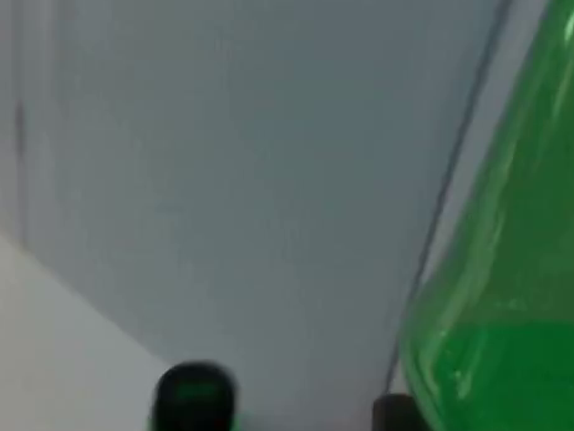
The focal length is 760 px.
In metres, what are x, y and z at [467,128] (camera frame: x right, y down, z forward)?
(0.088, -0.042, 0.373)

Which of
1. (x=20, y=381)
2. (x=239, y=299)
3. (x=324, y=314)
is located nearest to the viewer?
(x=324, y=314)

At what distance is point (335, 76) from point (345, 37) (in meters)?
0.022

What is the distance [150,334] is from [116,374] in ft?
0.135

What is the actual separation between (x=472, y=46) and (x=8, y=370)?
436mm

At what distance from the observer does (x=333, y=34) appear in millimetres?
411

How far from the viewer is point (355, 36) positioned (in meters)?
0.401

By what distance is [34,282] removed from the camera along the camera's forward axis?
689 mm

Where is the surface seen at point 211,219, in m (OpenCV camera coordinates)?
(-0.053, 0.003, 0.525)

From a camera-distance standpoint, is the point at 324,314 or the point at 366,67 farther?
the point at 324,314

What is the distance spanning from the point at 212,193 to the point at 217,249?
42mm

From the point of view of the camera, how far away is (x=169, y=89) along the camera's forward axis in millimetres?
513

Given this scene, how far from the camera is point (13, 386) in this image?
0.584 m

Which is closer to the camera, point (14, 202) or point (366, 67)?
point (366, 67)

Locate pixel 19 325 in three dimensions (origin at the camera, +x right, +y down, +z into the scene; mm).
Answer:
(-225, 93, 641)

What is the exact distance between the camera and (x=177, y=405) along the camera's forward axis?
0.260 metres

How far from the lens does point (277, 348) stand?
1.705ft

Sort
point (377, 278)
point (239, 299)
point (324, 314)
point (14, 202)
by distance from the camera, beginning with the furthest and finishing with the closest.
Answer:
point (14, 202), point (239, 299), point (324, 314), point (377, 278)

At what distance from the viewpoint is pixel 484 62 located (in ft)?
1.171

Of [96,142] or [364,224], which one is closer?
[364,224]

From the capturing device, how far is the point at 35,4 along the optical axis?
0.588 m

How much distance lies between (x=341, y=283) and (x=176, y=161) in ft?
0.505

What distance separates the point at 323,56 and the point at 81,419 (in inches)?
12.90
